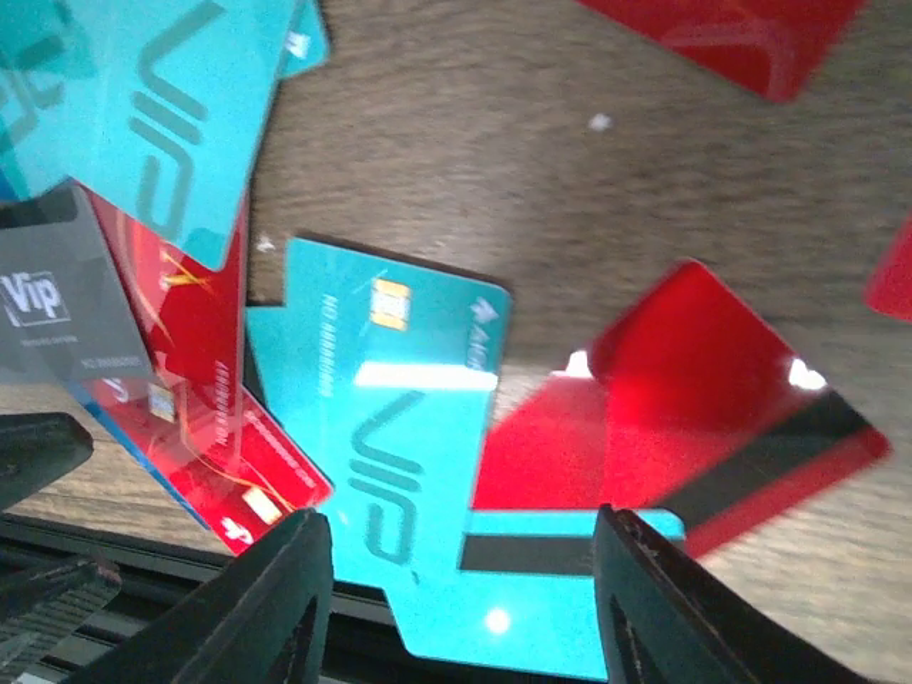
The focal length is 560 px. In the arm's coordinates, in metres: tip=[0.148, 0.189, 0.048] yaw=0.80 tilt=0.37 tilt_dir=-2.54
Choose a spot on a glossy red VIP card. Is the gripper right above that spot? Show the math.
Glossy red VIP card: pixel (764, 43)
Going straight down, the gripper lands at: (520, 435)
Offset right in the image: about 0.037 m
Offset up in the image: about 0.079 m
Image right, in the arm's axes = (cos(yaw), sin(yaw)) = (cos(0.80), sin(0.80)) = (0.697, 0.717)
Image up, in the arm's axes = (-sin(yaw), cos(yaw)) = (-0.717, 0.697)
Move = offset right * image right + offset up * image up = 0.037 * (0.697, 0.717) + 0.079 * (-0.717, 0.697) = (-0.031, 0.082) m
New position = tip + move = (0.148, 0.189) + (-0.031, 0.082) = (0.117, 0.271) m
Length of the move = sqrt((-0.031)^2 + 0.082^2) = 0.088 m
Lined up (within 0.02 m)? 0.088 >= 0.02, so no
